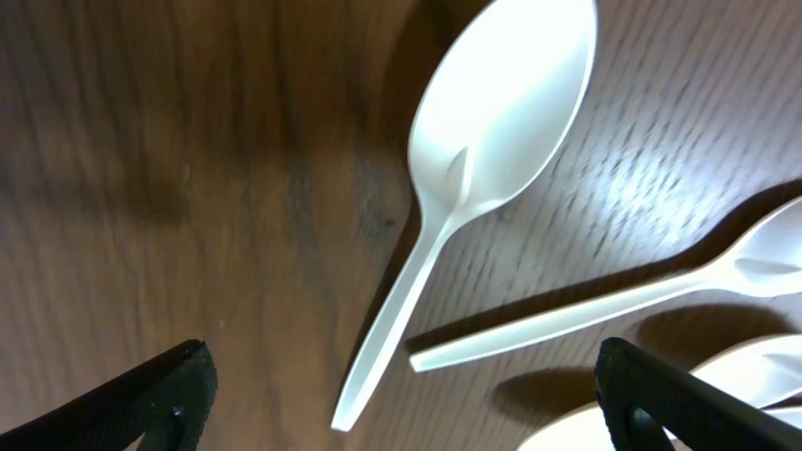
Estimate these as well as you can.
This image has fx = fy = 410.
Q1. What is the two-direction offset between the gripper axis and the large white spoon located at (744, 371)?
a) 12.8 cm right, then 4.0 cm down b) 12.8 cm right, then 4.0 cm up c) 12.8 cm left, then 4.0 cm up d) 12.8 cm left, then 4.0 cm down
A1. a) 12.8 cm right, then 4.0 cm down

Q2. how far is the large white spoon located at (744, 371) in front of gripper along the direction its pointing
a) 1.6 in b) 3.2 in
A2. a) 1.6 in

